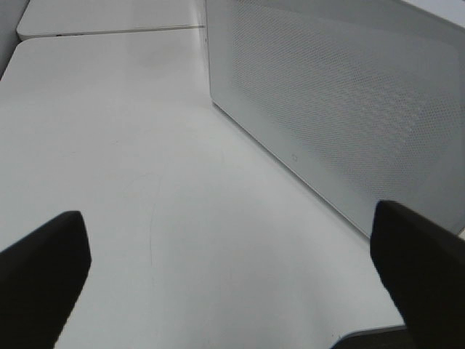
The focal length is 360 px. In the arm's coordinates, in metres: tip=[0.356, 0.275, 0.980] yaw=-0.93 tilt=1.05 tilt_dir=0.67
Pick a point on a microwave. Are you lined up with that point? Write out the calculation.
Microwave: pixel (347, 87)
Going straight down, the gripper lands: below the picture
Error right in the picture ~ 0.098 m
Error up in the picture ~ 0.194 m
Picture right, in the arm's axes = (cos(yaw), sin(yaw)) = (cos(-0.93), sin(-0.93)) = (0.598, -0.802)
Picture up, in the arm's axes = (-sin(yaw), cos(yaw)) = (0.802, 0.598)
Move = error right * picture right + error up * picture up = 0.098 * (0.598, -0.802) + 0.194 * (0.802, 0.598) = (0.214, 0.037) m
New position = tip + move = (0.356, 0.275) + (0.214, 0.037) = (0.570, 0.312) m
Length of the move = sqrt(0.214**2 + 0.037**2) = 0.217 m
Lined up (within 0.02 m)? 0.217 >= 0.02, so no
